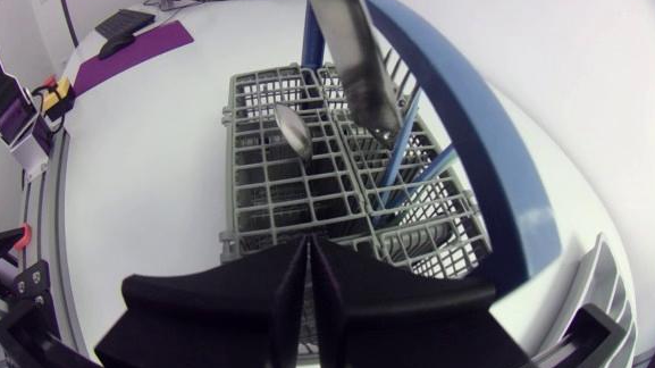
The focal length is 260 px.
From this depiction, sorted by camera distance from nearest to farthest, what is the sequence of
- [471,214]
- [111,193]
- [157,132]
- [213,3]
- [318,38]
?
1. [471,214]
2. [318,38]
3. [111,193]
4. [157,132]
5. [213,3]

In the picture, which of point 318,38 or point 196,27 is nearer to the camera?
point 318,38

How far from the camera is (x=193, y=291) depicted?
0.134 feet

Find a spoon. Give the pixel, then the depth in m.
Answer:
[291, 130], 0.129 m

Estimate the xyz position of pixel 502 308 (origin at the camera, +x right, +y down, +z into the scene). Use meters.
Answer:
(0.203, 0.145, 0.222)

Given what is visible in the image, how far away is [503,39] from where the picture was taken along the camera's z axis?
44.2 centimetres

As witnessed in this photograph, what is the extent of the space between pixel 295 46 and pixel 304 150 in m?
0.457

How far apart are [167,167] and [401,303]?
1.065 ft

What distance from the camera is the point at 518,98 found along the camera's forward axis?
19.30 inches

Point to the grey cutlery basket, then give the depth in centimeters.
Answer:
[233, 152], 14.2 centimeters

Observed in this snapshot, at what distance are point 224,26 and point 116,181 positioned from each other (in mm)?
501

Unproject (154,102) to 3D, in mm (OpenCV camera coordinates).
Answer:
(-292, -136, 351)

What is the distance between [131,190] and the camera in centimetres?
25.5

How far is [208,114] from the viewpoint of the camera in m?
0.343

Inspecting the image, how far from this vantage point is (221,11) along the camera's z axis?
623mm

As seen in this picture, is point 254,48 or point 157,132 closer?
point 157,132

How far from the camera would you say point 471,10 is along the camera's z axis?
1.526 ft

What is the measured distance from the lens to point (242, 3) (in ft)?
2.218

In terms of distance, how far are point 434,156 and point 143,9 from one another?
49.82 inches

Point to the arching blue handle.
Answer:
(470, 130)
